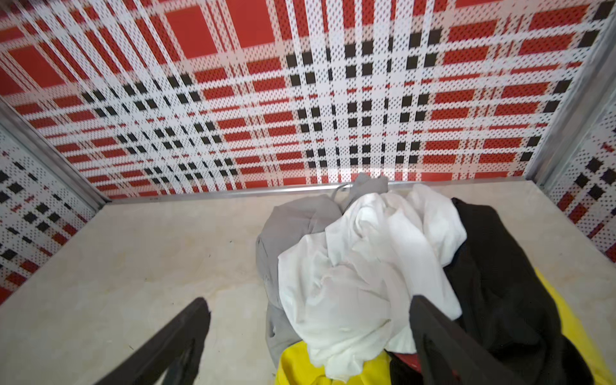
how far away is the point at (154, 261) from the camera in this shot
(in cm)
46.3 cm.
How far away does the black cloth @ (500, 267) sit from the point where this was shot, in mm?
200 mm.
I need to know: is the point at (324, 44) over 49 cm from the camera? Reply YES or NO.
NO.
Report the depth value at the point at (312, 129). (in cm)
50.1 cm.
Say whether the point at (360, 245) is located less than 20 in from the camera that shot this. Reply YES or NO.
YES.
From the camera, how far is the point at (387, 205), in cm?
29.7 cm.
